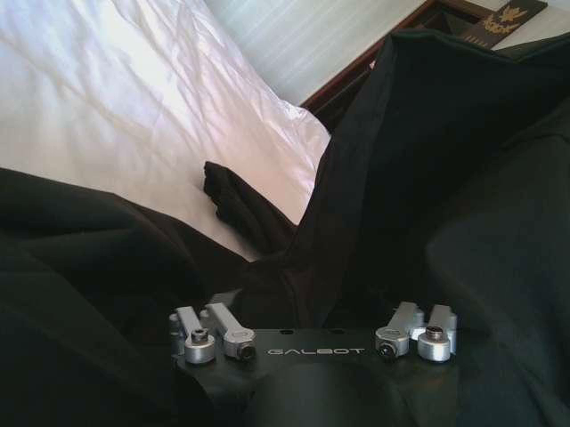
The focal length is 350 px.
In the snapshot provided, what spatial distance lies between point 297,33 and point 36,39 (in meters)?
3.366

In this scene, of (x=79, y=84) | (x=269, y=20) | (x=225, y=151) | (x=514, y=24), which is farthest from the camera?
(x=269, y=20)

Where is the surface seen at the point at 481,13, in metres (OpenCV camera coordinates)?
(1.543, -1.627, 2.767)

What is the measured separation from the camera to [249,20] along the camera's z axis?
3156 millimetres

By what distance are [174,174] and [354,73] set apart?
11.626 feet

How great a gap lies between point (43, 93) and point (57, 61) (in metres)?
0.070

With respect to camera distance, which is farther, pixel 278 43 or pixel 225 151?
pixel 278 43

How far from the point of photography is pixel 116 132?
0.377 m

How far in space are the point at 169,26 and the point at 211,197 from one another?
51.6 centimetres

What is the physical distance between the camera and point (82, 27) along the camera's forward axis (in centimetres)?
43.8

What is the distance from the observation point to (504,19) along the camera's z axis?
8.371 ft

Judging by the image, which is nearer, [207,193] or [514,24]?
[207,193]

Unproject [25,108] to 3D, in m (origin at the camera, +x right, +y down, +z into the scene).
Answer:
(-0.220, -0.093, 0.292)

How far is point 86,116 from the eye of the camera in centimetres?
35.3

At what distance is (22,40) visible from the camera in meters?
0.338

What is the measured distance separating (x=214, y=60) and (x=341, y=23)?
9.348 feet

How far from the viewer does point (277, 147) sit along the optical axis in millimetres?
960

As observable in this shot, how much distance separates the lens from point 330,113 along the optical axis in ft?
12.415

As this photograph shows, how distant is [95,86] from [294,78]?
3.469m

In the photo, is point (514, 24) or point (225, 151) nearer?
point (225, 151)

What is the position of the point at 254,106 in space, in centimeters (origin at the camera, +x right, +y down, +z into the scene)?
(-9.9, -33.8, 105.9)

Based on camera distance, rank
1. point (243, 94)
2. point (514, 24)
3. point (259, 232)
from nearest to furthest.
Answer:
1. point (259, 232)
2. point (243, 94)
3. point (514, 24)

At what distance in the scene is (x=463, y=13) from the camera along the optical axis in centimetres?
292.6
